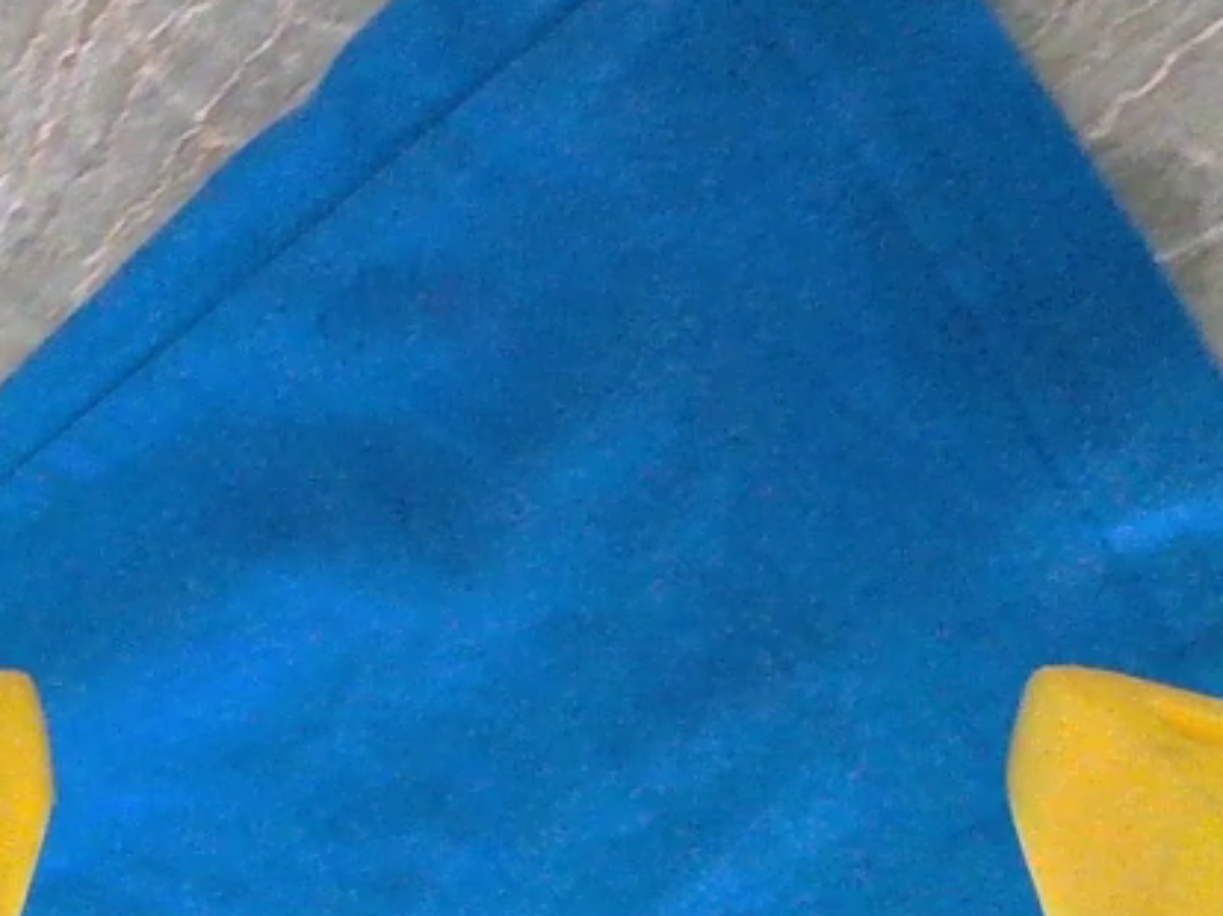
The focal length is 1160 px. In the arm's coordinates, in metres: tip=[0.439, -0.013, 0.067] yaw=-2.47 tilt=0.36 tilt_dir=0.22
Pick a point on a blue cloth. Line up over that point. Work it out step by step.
Blue cloth: at (533, 551)
Going straight down, the gripper lands at: (648, 488)
Offset right in the image ≈ -0.014 m
Offset up in the image ≈ -0.011 m
Image right, in the arm's axes = (cos(yaw), sin(yaw)) = (cos(-2.47), sin(-2.47)) = (-0.783, -0.622)
Image up, in the arm's axes = (-sin(yaw), cos(yaw)) = (0.622, -0.783)
Move = offset right × image right + offset up × image up = -0.014 × (-0.783, -0.622) + (-0.011) × (0.622, -0.783) = (0.004, 0.017) m
Target = tip + move = (0.439, -0.013) + (0.004, 0.017) = (0.443, 0.004) m
Length of the move = √(0.004² + 0.017²) = 0.017 m
Already lined up (within 0.02 m)? 0.017 < 0.02, so yes
